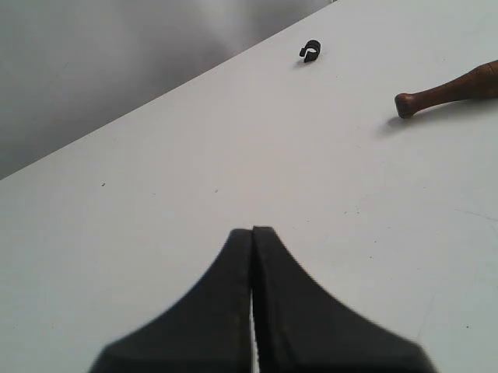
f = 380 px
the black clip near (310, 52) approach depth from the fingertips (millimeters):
440
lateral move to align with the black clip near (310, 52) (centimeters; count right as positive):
8
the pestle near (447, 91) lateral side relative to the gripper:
right
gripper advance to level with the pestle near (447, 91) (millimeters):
232
